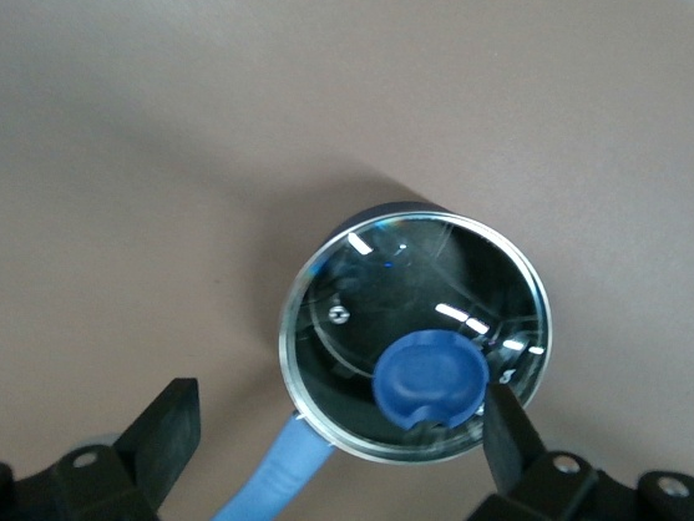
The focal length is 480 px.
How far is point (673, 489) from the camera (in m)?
0.095
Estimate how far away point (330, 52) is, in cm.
34.8
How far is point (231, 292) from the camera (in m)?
0.378
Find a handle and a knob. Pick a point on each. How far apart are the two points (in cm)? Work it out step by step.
Handle: pixel (269, 490), depth ≈ 31.3 cm
Knob: pixel (429, 380), depth ≈ 25.9 cm
Offset across the image ≈ 13.2 cm
Depth offset = 31.3 - 25.9 = 5.4 cm
Straight-line distance = √(offset across the image² + depth offset²) = √(13.2² + 5.4²) = 14.3 cm
